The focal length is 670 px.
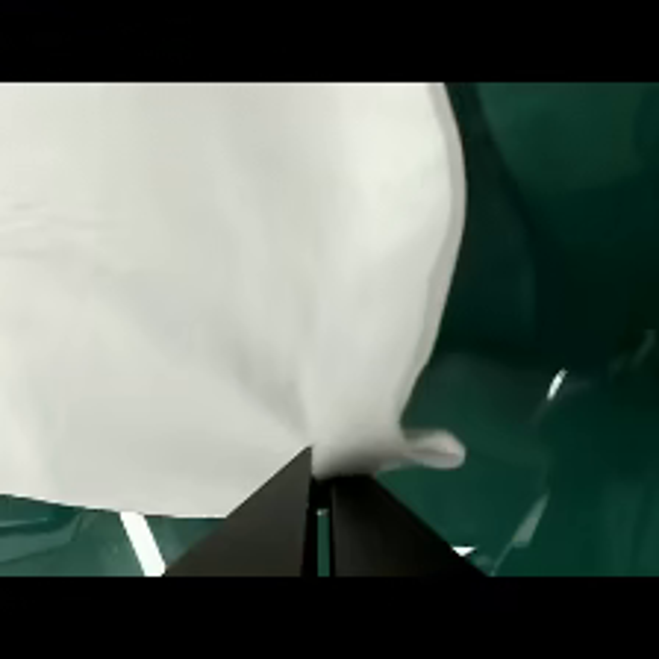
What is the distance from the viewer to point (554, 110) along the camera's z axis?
0.526 feet

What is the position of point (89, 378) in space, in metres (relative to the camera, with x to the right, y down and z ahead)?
(-0.067, 0.004, 0.231)

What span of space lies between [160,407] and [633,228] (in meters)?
0.150

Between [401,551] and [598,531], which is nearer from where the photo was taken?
[401,551]

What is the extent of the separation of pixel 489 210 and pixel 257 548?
4.47 inches

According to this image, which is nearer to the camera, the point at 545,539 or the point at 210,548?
the point at 210,548

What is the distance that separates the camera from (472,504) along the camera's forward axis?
0.740ft

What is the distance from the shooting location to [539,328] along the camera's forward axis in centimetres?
18.8

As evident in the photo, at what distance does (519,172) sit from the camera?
0.170m

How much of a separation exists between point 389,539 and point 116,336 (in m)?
0.134

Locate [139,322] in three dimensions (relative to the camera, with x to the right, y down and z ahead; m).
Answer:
(-0.048, -0.014, 0.221)

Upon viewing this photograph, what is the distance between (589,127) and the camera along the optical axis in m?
0.159

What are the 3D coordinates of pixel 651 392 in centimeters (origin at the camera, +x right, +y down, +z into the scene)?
(9.9, 0.7, 18.3)

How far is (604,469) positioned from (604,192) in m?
0.083

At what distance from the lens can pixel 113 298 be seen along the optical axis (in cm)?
22.0

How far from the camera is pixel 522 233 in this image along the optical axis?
17.7cm

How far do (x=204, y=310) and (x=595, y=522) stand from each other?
0.140 m

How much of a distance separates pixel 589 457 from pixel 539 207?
79 mm

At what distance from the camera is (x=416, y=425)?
0.218 m

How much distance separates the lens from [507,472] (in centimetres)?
21.6

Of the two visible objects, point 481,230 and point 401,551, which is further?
point 481,230
